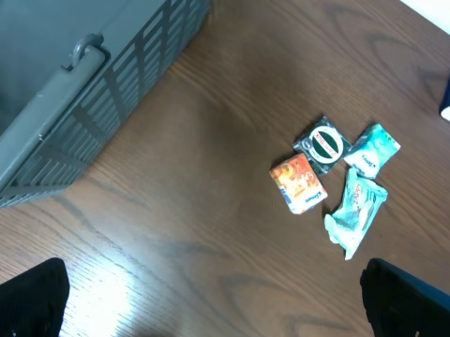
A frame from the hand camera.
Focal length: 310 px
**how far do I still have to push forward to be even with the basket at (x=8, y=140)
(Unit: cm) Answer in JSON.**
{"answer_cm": 6.6}

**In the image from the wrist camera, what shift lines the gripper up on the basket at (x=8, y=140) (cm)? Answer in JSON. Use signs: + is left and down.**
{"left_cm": 9.8, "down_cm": -2.0}

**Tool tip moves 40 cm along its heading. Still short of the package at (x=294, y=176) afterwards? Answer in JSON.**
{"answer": false}

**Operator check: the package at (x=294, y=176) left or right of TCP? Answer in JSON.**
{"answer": "right"}

